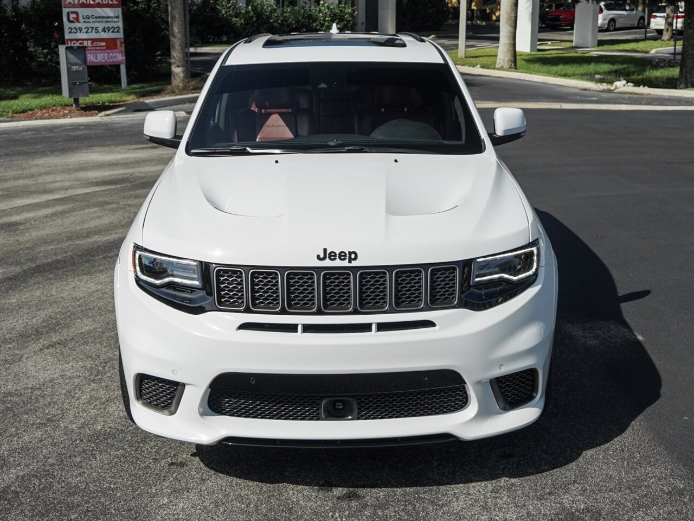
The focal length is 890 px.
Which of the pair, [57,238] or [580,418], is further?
[57,238]

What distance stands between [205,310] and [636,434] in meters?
2.17

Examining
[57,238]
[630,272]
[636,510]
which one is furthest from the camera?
[57,238]

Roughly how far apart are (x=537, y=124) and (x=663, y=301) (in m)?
10.4

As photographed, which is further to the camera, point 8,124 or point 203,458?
point 8,124

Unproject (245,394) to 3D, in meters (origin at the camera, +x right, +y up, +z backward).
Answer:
(-0.40, -0.53, -3.52)

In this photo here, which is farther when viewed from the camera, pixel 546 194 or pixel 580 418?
pixel 546 194

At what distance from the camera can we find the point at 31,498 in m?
3.70

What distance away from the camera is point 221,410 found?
139 inches

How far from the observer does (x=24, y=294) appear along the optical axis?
6.55 metres

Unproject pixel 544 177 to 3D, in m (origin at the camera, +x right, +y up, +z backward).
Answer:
(2.48, 1.04, -11.10)

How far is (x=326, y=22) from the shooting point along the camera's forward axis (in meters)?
42.2

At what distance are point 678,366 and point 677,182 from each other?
614cm

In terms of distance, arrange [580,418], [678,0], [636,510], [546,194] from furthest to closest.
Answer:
[678,0] → [546,194] → [580,418] → [636,510]

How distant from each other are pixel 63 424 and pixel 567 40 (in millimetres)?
44127

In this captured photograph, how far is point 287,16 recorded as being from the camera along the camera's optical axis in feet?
133

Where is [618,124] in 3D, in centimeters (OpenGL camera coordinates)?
(495, 248, -1614)

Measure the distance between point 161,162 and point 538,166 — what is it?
17.1 ft

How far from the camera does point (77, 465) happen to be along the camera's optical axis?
3.97 metres

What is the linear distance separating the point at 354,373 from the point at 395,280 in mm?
398

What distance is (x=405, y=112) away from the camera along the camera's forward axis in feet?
17.1

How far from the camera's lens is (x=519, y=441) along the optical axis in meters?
4.19

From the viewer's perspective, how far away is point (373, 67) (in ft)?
17.6
